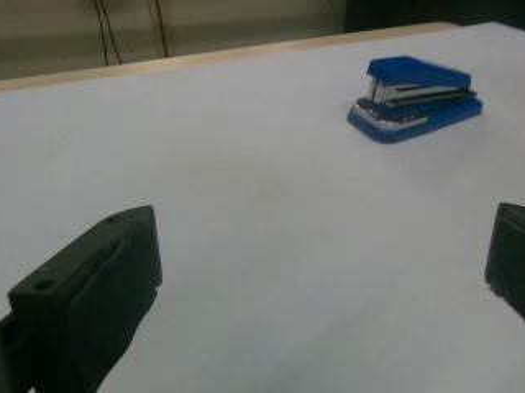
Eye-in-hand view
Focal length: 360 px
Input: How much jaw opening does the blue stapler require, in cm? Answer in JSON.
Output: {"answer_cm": 6.7}
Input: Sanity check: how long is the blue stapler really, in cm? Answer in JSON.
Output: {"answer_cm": 11.5}
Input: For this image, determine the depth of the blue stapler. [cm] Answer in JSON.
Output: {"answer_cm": 30.9}
